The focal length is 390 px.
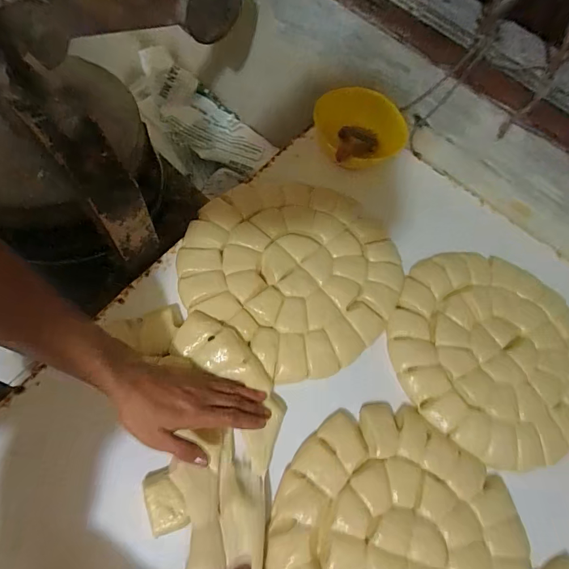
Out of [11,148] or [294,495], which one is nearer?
[294,495]

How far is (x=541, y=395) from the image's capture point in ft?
1.788

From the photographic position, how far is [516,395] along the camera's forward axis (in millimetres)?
535

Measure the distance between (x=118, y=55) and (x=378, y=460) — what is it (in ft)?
3.522

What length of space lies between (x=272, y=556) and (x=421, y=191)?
61.8 centimetres

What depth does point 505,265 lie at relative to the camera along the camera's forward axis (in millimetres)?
655

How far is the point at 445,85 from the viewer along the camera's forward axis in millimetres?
618

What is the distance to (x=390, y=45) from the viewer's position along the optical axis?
63.4cm

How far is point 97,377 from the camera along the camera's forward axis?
39.6 centimetres

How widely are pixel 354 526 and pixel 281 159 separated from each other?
1.888 ft

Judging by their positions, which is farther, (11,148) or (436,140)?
(436,140)

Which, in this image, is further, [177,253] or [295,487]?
[177,253]

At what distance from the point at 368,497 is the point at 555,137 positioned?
1.868 ft

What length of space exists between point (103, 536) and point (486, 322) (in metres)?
0.608

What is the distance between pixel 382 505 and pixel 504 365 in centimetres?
25.9

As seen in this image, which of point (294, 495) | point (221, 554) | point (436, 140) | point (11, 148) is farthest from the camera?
point (436, 140)

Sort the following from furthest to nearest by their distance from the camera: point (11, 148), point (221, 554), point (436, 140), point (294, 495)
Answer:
point (436, 140)
point (11, 148)
point (294, 495)
point (221, 554)

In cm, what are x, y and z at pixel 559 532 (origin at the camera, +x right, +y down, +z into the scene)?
(36.4, 32.8, 51.4)

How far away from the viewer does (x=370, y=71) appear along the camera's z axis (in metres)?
0.685

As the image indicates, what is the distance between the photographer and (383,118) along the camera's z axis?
71.6 cm

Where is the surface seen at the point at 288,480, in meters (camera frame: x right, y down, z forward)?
(0.005, 0.246, 0.488)

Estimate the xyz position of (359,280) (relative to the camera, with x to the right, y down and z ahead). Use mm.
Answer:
(114, -6, 592)

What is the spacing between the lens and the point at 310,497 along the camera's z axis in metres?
0.473
